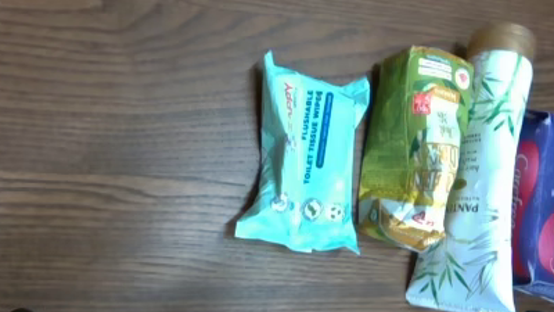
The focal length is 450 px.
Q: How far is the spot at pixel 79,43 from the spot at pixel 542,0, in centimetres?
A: Close to 38.5 cm.
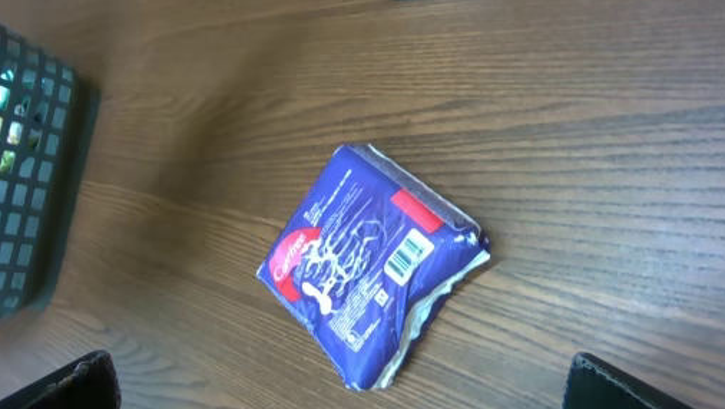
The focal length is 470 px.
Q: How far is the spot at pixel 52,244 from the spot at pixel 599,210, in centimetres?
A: Close to 63.5 cm.
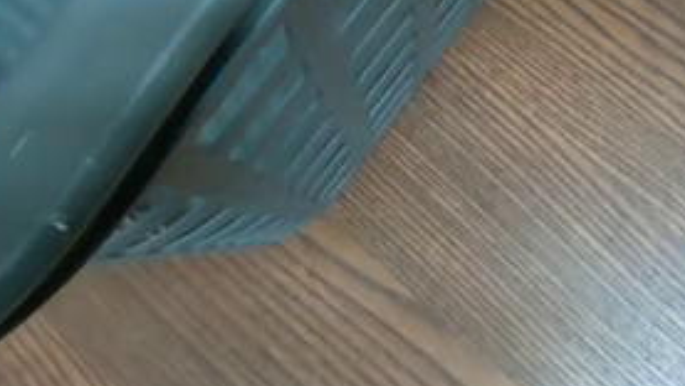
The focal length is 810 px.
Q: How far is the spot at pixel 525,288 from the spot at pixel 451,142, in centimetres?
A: Close to 7.0 cm.
